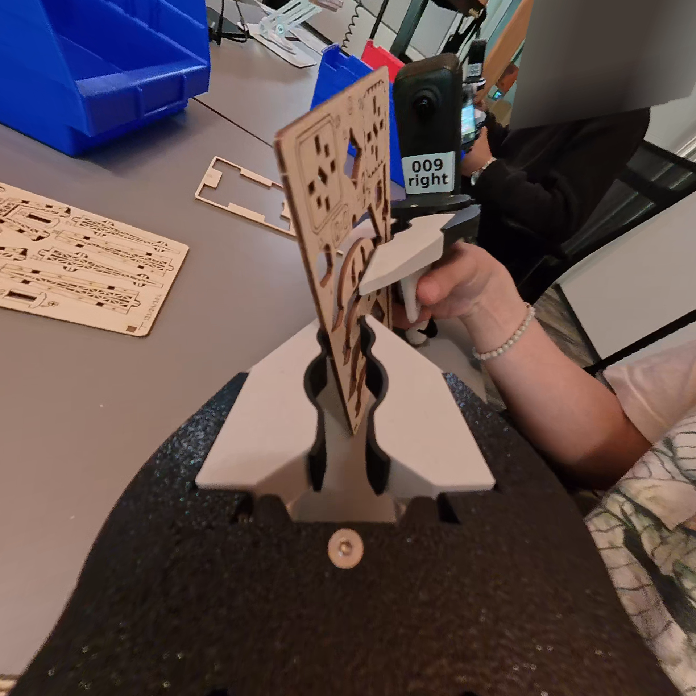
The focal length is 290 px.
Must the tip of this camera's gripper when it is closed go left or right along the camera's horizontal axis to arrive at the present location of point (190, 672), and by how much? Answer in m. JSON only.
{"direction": "left", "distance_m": 0.020}

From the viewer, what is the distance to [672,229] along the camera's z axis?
2.433m

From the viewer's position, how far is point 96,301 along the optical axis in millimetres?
167

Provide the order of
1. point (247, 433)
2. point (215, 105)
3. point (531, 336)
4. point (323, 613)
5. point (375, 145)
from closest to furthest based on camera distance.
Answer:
point (323, 613) < point (247, 433) < point (375, 145) < point (531, 336) < point (215, 105)

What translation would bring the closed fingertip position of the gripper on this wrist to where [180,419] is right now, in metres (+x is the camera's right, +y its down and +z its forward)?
(-0.088, 0.052, 0.001)

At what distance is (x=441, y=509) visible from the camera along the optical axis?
62 mm

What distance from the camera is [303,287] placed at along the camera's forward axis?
25.8 cm

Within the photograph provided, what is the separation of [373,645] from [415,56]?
4839 millimetres

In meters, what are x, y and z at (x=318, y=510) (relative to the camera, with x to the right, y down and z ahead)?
(-0.016, 0.088, 0.158)

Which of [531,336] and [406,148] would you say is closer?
[406,148]

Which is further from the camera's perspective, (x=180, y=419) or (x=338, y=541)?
(x=180, y=419)

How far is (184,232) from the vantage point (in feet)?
0.759

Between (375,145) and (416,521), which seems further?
(375,145)

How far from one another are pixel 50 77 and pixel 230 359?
0.206 meters

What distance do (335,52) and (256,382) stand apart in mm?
704

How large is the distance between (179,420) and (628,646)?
0.170 metres

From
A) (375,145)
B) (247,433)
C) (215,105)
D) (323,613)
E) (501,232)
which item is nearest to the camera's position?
(323,613)

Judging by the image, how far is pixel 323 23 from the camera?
378.5cm

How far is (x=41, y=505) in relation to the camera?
0.375 ft

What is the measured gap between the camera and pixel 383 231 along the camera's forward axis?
0.156 meters

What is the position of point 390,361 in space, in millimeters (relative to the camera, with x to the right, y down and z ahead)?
(15, 5, 101)

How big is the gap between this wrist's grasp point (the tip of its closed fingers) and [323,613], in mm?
122

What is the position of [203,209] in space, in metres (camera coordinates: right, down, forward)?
(-0.128, -0.122, 0.257)

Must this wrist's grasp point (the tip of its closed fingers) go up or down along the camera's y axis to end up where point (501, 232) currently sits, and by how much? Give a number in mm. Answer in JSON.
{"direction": "up", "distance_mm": 315}

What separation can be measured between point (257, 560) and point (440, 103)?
259mm

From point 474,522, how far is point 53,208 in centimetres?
28.0

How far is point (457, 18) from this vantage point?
347.6 centimetres
